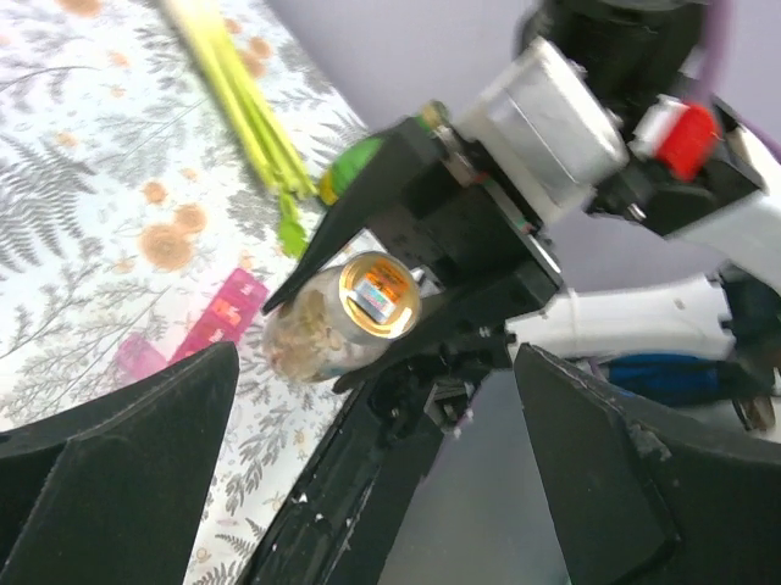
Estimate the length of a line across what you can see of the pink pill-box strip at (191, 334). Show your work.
Physical size ≈ 14.1 cm
Opposite edges: (129, 374), (265, 288)
Size in the image = √((265 − 129)² + (374 − 288)²) = 161 px
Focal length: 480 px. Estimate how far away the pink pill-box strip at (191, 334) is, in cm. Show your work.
Distance = focal length × physical size ÷ size in the image = 480 × 14.1 ÷ 161 = 42.0 cm
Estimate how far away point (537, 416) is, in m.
0.13
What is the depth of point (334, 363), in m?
0.22
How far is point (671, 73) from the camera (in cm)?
21.4
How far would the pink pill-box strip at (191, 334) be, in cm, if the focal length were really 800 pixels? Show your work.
Distance = focal length × physical size ÷ size in the image = 800 × 14.1 ÷ 161 = 70.1 cm
